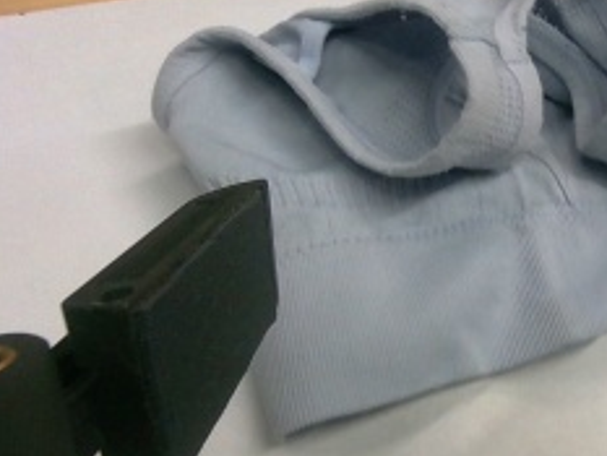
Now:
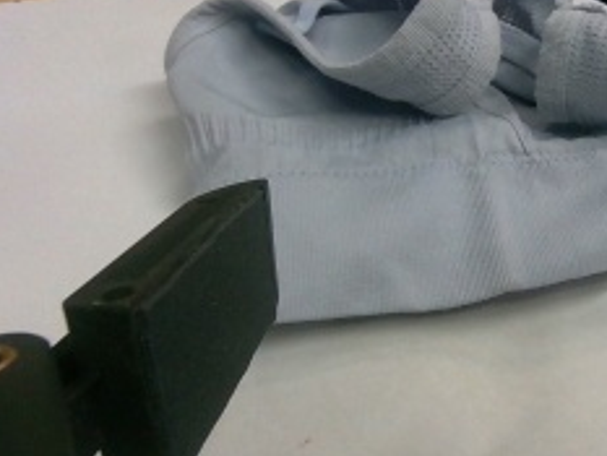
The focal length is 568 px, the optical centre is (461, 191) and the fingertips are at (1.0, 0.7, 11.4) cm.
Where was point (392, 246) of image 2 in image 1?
[439, 308]
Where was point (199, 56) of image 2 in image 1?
[195, 100]
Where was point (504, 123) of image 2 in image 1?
[545, 173]
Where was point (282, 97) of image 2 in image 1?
[294, 140]
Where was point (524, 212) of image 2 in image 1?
[574, 263]
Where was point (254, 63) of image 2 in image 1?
[255, 100]
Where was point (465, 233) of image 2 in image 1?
[516, 288]
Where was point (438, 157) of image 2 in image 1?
[486, 210]
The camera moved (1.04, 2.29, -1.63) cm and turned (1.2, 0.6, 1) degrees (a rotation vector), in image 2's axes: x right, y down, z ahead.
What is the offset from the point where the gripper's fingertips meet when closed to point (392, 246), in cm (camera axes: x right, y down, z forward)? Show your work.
Match in image 1: (439, 308)
Lens distortion: small
Without the rotation = (439, 308) rotated by (-1.2, -0.6, -1) degrees = (435, 321)
Parallax in y = 321 - 246 = 75 px
Pixels from centre = 321 - 191 = 130 px
Depth = (focal length * move down - pixels from centre * move ahead) / parallax = (568 * 2.29 - 130 * (-1.63)) / 75 = (1300.72 - (-211.9)) / 75 = 1512.62 / 75 = 20.2 cm
Right of the camera = (x - centre x) * depth / focal length = (392 - 461) * 20.2 / 568 = -2.5 cm
Down from the camera = (y - centre y) * depth / focal length = (246 - 191) * 20.2 / 568 = 2.0 cm
Offset = (right, down, depth) - fingertips = (-2.5, 2.0, 20.2) - (1.0, 0.7, 11.4) = (-3.5, 1.3, 8.8) cm
Between the fingers? no
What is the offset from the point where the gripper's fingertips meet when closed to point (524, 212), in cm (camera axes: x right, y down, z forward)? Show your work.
Match in image 1: (574, 263)
Lens distortion: small
Without the rotation = (574, 263) rotated by (-1.2, -0.6, -1) degrees = (569, 273)
Parallax in y = 273 - 212 = 61 px
Pixels from centre = 273 - 191 = 82 px
Depth = (focal length * move down - pixels from centre * move ahead) / parallax = (568 * 2.29 - 82 * (-1.63)) / 61 = (1300.72 - (-133.66)) / 61 = 1434.38 / 61 = 23.5 cm
Right of the camera = (x - centre x) * depth / focal length = (524 - 461) * 23.5 / 568 = 2.6 cm
Down from the camera = (y - centre y) * depth / focal length = (212 - 191) * 23.5 / 568 = 0.9 cm
Offset = (right, down, depth) - fingertips = (2.6, 0.9, 23.5) - (1.0, 0.7, 11.4) = (1.6, 0.2, 12.1) cm
Between the fingers? no
